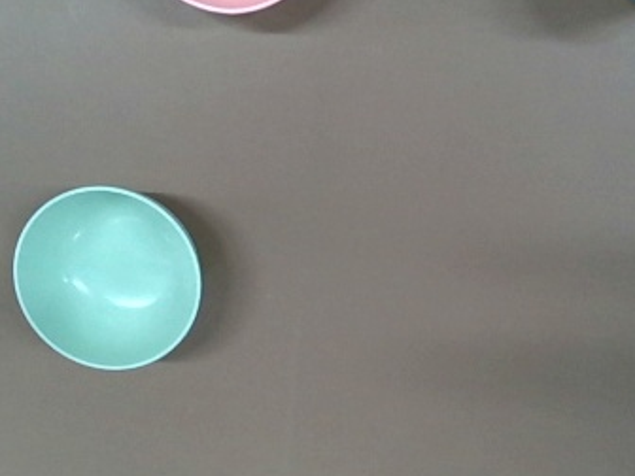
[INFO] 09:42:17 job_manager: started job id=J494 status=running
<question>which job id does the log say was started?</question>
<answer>J494</answer>
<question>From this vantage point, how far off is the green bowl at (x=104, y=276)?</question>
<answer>Roughly 56.8 cm.</answer>
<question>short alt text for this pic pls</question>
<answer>Mint green bowl on a plain grey-brown surface</answer>
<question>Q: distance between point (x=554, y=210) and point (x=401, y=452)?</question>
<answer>Roughly 22.8 cm.</answer>
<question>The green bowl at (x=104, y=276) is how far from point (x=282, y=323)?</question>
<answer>Roughly 14.2 cm.</answer>
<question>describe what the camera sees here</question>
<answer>A mint green bowl sits on the left side of a plain grey-brown surface, seen from above. The curved edge of something pink pokes in at the top, left of centre. There are soft shadows, including a dark patch near the top right.</answer>
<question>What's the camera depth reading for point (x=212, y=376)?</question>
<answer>Roughly 58.7 cm.</answer>
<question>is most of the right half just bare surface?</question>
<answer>Yes, mostly bare.</answer>
